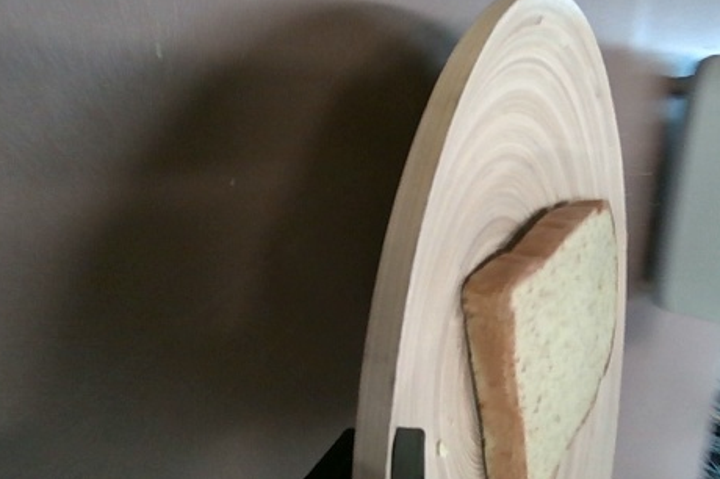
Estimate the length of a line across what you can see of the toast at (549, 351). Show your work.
Real size ≈ 11.6 cm
Endpoints: (532, 217), (563, 462)
Size in the image = sqrt((563 - 532)^2 + (462 - 217)^2) = 247 px
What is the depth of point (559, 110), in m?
0.253
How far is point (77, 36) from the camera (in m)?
0.142
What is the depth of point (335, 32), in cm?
20.7
